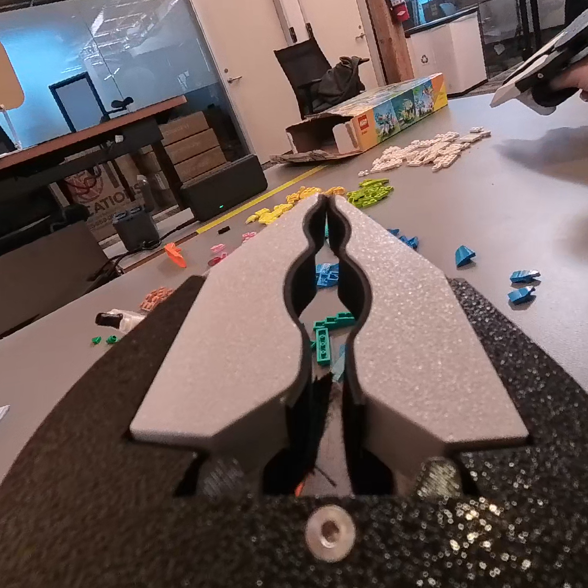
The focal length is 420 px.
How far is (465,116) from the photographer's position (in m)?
0.637

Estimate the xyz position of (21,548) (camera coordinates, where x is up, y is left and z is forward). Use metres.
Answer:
(-0.030, 0.032, 0.059)

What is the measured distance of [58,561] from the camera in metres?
0.057

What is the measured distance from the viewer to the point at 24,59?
10.543ft

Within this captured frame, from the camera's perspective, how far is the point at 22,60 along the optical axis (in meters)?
3.205

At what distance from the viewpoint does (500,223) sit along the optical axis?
320 millimetres

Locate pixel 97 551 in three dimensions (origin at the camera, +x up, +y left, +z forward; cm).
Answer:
(-2.8, 2.2, 5.5)

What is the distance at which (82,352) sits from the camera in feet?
1.284

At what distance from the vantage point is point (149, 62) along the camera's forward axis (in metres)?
3.662

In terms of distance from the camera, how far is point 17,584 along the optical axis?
5.6 centimetres

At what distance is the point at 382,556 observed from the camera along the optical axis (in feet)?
0.169
